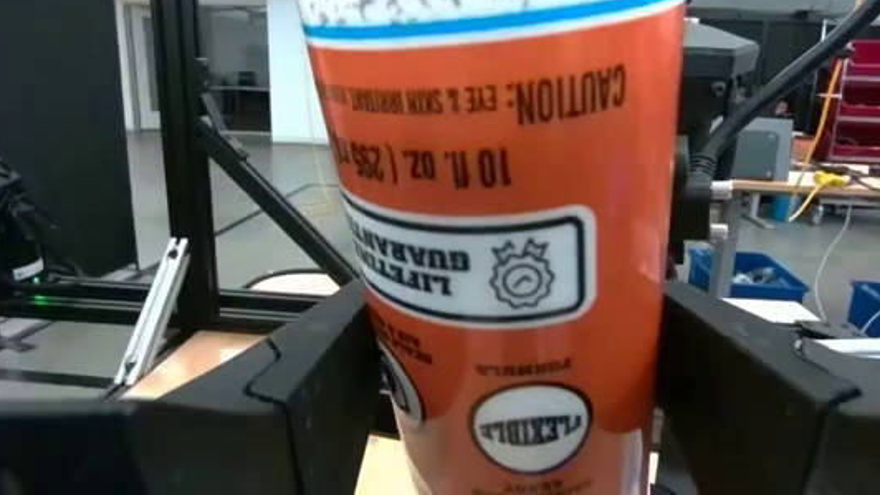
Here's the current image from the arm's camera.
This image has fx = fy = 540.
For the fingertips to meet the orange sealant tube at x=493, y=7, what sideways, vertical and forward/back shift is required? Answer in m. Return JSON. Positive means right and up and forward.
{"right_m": -0.007, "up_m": 0.055, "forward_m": -0.037}
